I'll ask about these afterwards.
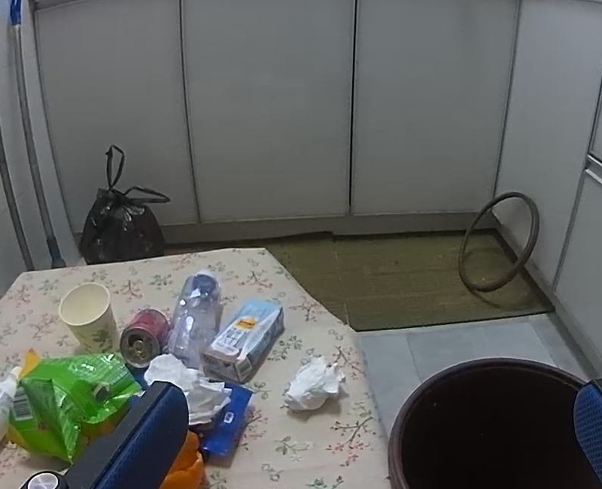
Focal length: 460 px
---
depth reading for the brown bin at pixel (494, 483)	56 centimetres
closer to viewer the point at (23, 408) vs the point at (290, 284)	the point at (23, 408)
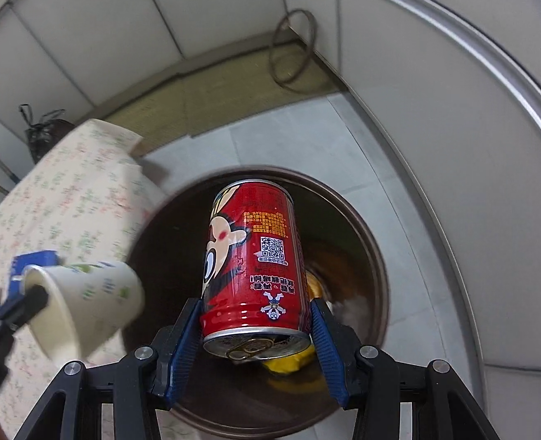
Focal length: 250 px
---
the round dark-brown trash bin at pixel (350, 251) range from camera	24 centimetres
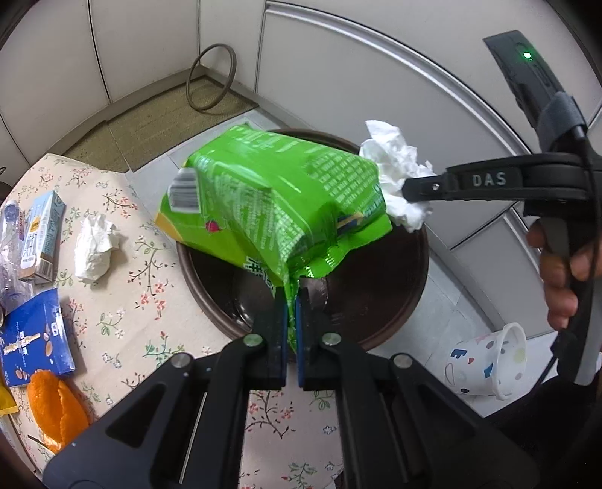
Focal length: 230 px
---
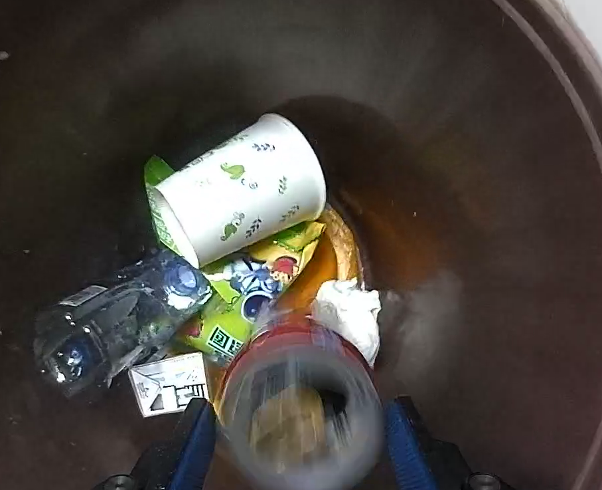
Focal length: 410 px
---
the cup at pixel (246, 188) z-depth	22 centimetres
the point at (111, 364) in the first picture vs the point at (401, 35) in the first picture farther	the point at (401, 35) in the first picture
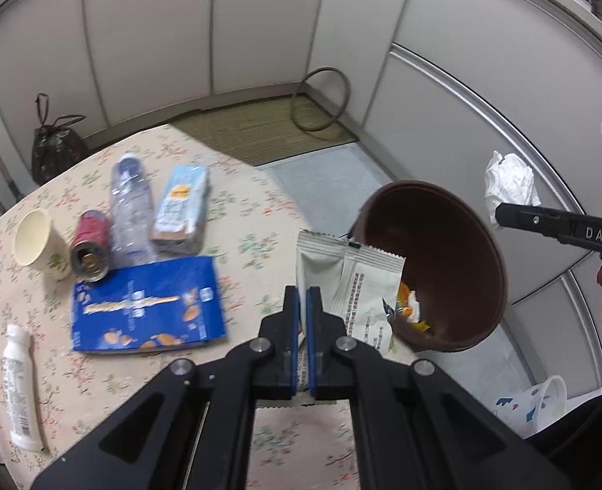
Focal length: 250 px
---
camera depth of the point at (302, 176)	73 centimetres
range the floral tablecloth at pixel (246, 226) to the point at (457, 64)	59 centimetres
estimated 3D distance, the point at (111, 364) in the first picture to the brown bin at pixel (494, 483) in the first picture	53 centimetres
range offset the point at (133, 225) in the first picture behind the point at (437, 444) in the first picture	52 centimetres
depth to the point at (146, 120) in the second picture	76 centimetres
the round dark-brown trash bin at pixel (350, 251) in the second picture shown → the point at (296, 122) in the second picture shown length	49 centimetres
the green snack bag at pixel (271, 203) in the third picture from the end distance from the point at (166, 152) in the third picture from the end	65 centimetres
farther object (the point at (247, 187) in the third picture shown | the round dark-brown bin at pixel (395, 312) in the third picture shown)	the round dark-brown bin at pixel (395, 312) in the third picture shown
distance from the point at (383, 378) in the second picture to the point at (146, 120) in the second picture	93 centimetres
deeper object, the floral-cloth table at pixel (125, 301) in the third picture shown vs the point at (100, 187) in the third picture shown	the point at (100, 187) in the third picture shown
